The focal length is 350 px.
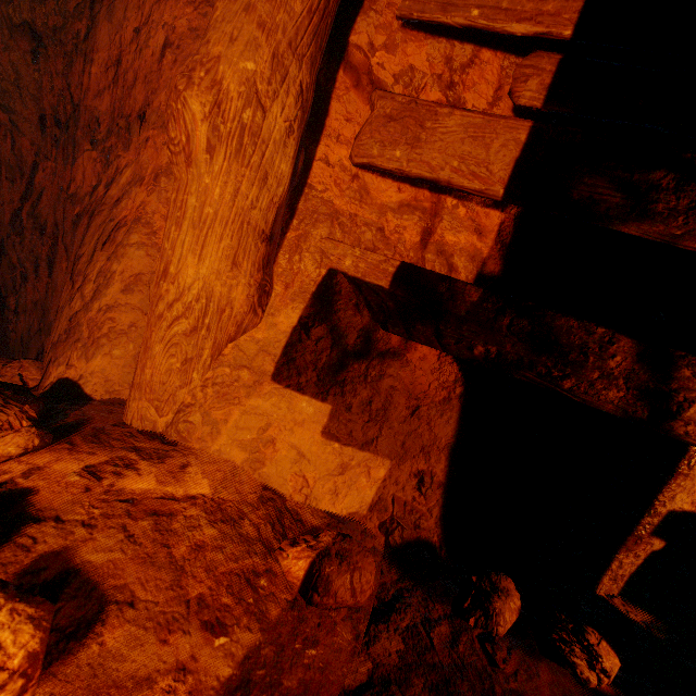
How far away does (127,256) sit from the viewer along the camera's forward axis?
60.7 inches

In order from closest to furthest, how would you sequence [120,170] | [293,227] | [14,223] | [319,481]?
1. [319,481]
2. [293,227]
3. [120,170]
4. [14,223]

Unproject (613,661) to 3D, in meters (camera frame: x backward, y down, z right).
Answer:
(-1.07, 0.97, 0.82)

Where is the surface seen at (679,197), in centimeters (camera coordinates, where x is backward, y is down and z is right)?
(-99, -43, 95)

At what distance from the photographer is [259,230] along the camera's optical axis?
1.14 metres

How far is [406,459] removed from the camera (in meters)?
1.36

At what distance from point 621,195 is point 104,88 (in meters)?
2.51

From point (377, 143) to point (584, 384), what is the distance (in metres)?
1.05

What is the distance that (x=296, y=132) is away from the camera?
112cm

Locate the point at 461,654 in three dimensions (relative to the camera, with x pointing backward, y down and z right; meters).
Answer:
(-1.02, 0.90, 0.33)

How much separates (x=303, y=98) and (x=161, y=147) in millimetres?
916

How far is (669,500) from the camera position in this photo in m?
1.45

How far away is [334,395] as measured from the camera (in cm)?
122

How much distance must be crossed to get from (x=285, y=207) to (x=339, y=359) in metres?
0.57

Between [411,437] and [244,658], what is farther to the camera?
[411,437]

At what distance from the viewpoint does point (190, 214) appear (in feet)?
3.47

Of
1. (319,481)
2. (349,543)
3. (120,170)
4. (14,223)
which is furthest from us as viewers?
(14,223)

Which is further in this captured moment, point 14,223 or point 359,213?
point 14,223

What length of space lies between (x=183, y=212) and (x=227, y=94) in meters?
0.35

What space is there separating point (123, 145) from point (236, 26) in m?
1.28

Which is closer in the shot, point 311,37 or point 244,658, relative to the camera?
point 244,658

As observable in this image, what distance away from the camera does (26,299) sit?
2484 millimetres

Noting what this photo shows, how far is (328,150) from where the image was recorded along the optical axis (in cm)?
130
